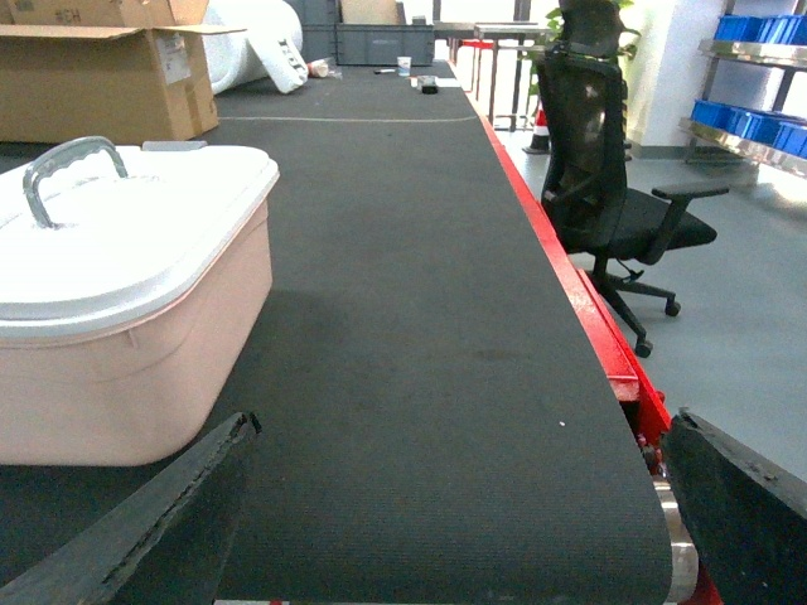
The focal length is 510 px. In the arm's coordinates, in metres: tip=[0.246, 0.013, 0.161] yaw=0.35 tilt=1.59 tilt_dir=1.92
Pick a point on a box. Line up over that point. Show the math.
Box: at (133, 364)
Where the gripper would land: below the image
Error right in the image ≈ -0.174 m
Error up in the image ≈ 0.162 m
Image right, in the arm's axes = (cos(yaw), sin(yaw)) = (cos(0.35), sin(0.35)) = (0.939, 0.343)
Image up, in the arm's axes = (-sin(yaw), cos(yaw)) = (-0.343, 0.939)
Move = error right × image right + error up × image up = -0.174 × (0.939, 0.343) + 0.162 × (-0.343, 0.939) = (-0.219, 0.092) m
Goal = tip + move = (0.246, 0.013) + (-0.219, 0.092) = (0.027, 0.105) m
Length of the move = √((-0.219)² + 0.092²) = 0.238 m
Already lined up (within 0.02 m)? 0.238 ≥ 0.02, so no
